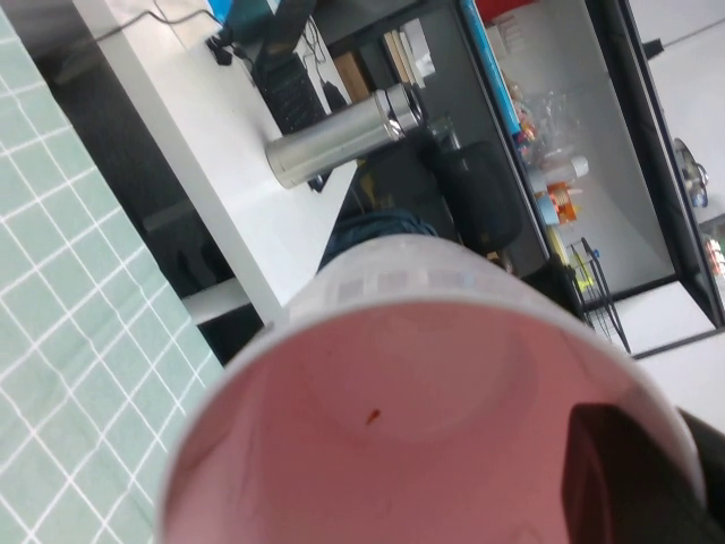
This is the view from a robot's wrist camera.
Input: From where this photo was taken, how far away is the surface at (600,98)? Roughly is fine.
Output: I'd estimate 2.4m.
Input: From the surface at (653,277), how far is the surface at (600,98)? Roughly is fine.
Output: About 0.7m, straight-line.
Input: depth from camera for the surface at (374,73)
Roughly is fine.
Output: Looks like 2.0m.
Input: Check whether the distance from the camera to the surface at (564,192) is below 5.6m. Write 1 for yes and 0 for no.
Output: 1
Input: Could you estimate how far the surface at (90,410) is from the camera? Roughly is fine.
Output: 0.4m.
